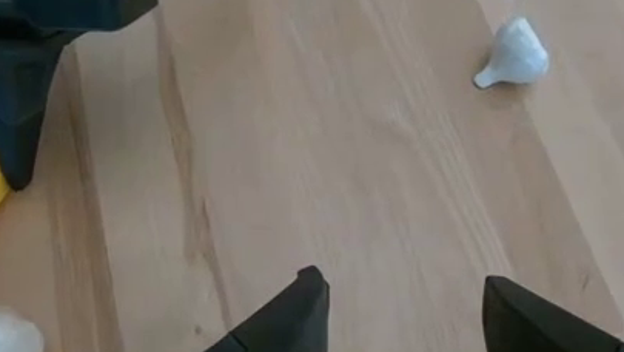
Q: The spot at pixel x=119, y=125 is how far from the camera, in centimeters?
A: Approximately 26.5 centimeters
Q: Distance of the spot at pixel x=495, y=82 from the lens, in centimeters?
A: Approximately 28.8 centimeters
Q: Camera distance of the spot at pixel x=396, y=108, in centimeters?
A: Approximately 27.7 centimeters
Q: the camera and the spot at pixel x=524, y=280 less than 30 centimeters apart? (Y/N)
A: Y
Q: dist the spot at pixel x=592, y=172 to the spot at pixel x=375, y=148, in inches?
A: Approximately 4.9 inches
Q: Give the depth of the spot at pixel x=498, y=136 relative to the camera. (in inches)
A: Approximately 10.8 inches
